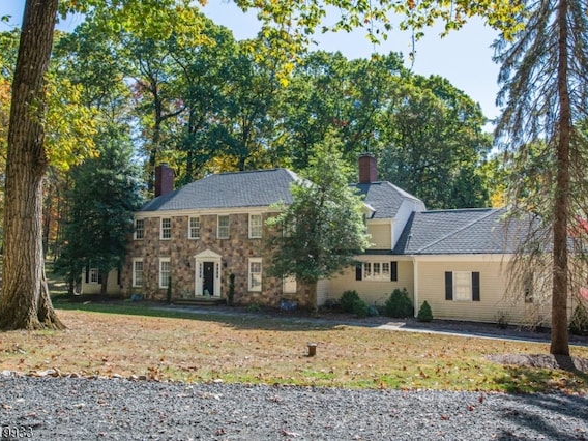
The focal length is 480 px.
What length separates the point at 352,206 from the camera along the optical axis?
61.7 ft

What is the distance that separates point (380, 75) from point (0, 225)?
2741cm

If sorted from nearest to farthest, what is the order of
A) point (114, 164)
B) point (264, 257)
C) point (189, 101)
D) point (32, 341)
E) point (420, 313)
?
point (32, 341), point (420, 313), point (264, 257), point (114, 164), point (189, 101)

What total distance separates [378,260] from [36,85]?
14.8 metres

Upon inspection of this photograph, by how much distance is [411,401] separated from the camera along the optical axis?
18.9 feet

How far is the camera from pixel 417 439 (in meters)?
4.44

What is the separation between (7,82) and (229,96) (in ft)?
52.1

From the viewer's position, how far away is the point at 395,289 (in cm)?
1996

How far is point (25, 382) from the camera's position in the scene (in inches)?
222

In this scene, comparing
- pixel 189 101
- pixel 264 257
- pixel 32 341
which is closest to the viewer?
pixel 32 341

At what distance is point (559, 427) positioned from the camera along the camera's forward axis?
502 cm

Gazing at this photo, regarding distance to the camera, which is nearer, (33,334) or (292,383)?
(292,383)

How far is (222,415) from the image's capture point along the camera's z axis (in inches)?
191

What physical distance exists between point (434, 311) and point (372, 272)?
3309 millimetres

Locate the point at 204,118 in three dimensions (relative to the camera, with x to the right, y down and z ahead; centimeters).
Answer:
(-676, -771, 3650)

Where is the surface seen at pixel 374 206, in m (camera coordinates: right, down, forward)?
(3.74, -0.65, 22.27)

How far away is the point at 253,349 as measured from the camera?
379 inches

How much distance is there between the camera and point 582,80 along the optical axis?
1025 cm

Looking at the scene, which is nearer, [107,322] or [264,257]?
[107,322]

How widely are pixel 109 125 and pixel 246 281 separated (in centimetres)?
1311

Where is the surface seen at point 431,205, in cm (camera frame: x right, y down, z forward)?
(987, -108, 3425)

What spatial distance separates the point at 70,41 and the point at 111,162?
12504 millimetres

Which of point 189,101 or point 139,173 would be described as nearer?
point 139,173
